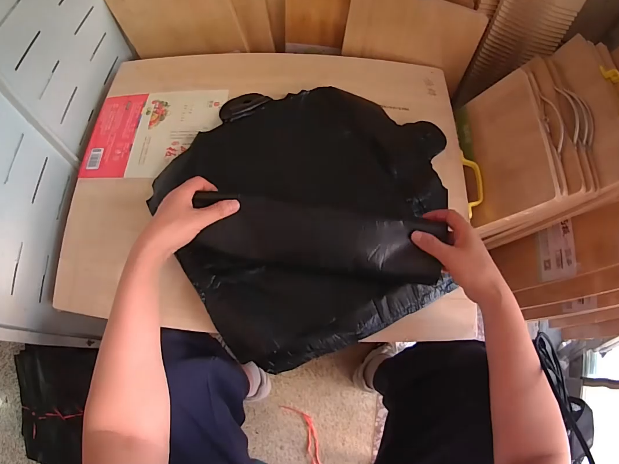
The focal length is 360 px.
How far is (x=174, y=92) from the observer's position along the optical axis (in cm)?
59.5

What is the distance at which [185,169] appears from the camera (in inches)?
20.58

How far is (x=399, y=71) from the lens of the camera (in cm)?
60.9

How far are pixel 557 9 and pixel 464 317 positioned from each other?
595 millimetres

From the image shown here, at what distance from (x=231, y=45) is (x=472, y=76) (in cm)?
53.8

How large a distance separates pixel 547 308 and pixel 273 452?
693 millimetres

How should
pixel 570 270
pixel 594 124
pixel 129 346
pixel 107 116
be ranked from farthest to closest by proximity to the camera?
pixel 107 116
pixel 570 270
pixel 594 124
pixel 129 346

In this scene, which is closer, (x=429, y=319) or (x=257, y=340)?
(x=257, y=340)

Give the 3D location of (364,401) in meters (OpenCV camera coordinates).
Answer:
(0.133, 0.413, 0.793)

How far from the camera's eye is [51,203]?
1.689ft

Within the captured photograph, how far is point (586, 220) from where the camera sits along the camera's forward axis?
24.48 inches

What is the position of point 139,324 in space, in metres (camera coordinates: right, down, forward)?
(-0.176, 0.096, 0.331)

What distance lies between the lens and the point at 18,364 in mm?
725

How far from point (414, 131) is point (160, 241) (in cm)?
41.2

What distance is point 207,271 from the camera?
18.26 inches

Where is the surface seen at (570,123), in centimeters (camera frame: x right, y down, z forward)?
(42.8, -17.9, 44.7)

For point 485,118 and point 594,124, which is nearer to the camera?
point 594,124

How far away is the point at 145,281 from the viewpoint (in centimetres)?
35.1

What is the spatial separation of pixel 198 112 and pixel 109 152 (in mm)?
177

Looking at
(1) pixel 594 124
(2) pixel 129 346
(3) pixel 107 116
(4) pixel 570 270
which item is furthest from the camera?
(3) pixel 107 116

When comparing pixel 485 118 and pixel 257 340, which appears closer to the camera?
pixel 257 340

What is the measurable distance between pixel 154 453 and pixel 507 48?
883 millimetres

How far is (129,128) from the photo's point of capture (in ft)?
1.864
